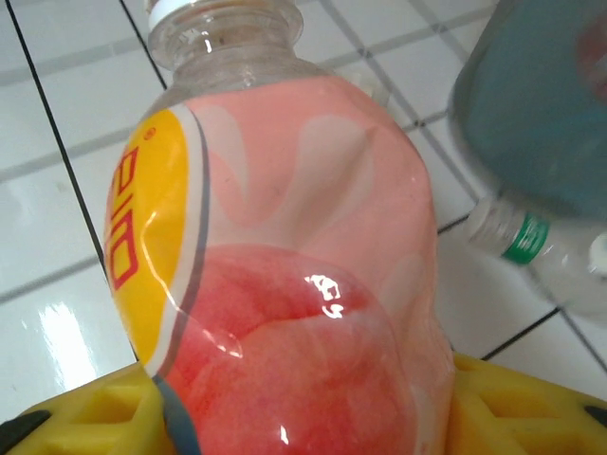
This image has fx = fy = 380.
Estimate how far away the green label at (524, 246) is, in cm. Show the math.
Real span ≈ 3.6 cm
Opposite edges: (516, 262), (541, 219)
Span in the image = √((541 − 516)² + (262 − 219)²) = 50 px
Depth = focal length × real span / span in the image = 380 × 3.6 / 50 = 27.4 cm
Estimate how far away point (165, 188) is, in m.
0.060
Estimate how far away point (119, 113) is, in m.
0.330
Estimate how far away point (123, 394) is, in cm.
6.7
